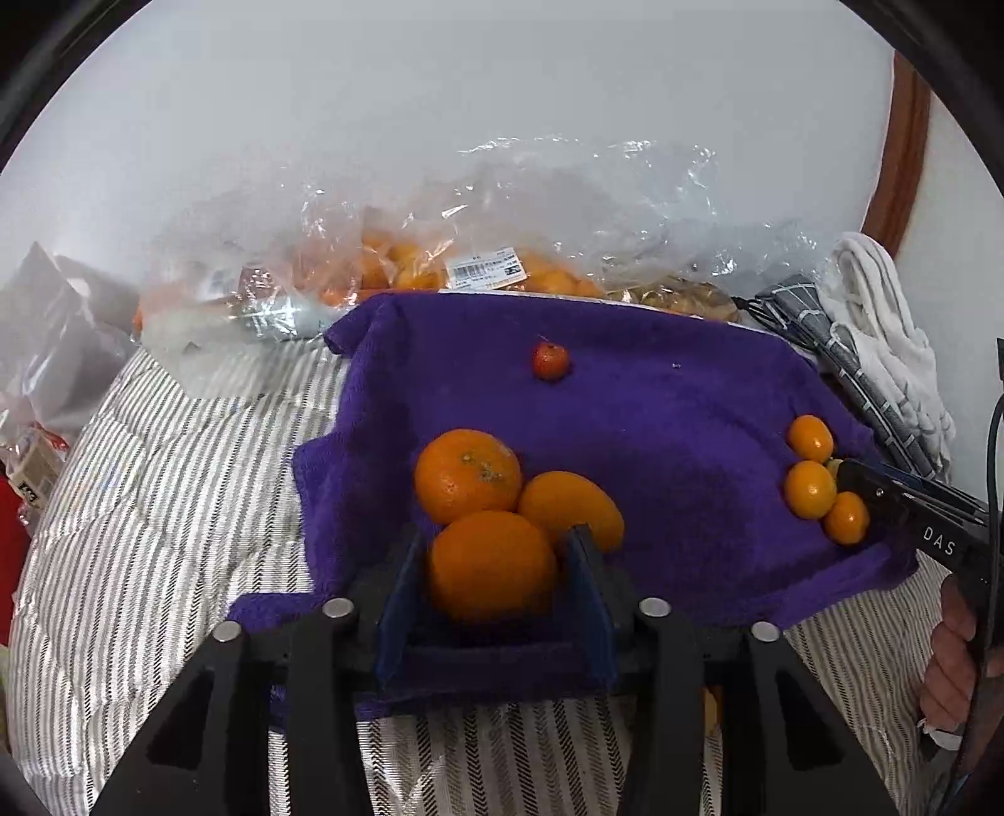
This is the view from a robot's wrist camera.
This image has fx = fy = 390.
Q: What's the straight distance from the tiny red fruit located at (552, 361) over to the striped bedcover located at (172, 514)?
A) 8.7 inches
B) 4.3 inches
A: A
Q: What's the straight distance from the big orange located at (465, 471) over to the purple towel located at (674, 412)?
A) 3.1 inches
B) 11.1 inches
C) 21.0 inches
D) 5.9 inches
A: D
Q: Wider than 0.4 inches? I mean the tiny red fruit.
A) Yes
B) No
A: A
